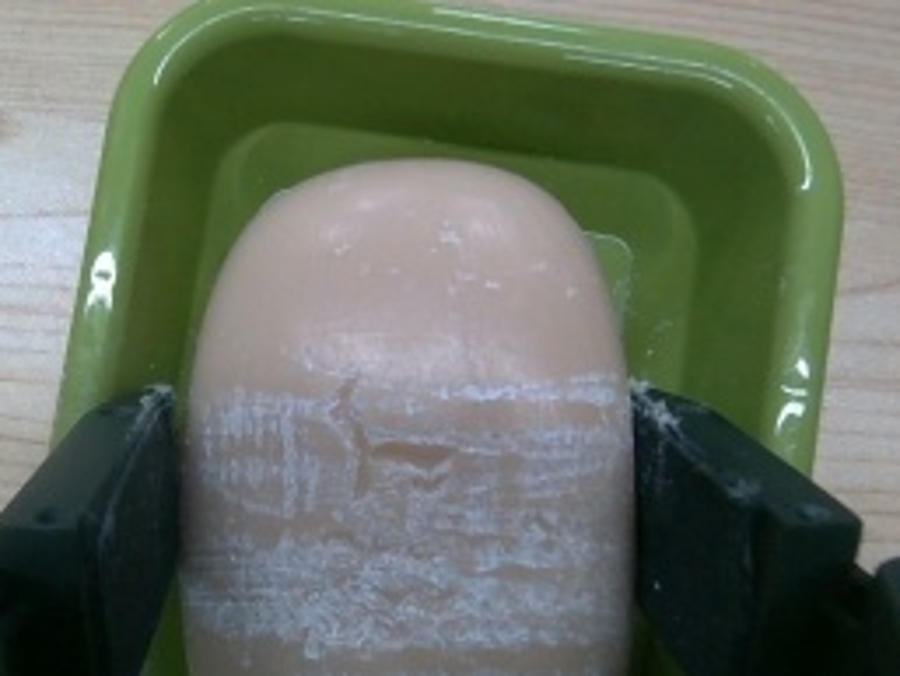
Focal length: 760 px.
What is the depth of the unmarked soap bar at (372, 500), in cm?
8.0
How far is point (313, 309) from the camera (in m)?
0.076
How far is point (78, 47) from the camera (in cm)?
13.2
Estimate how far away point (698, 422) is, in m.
0.080
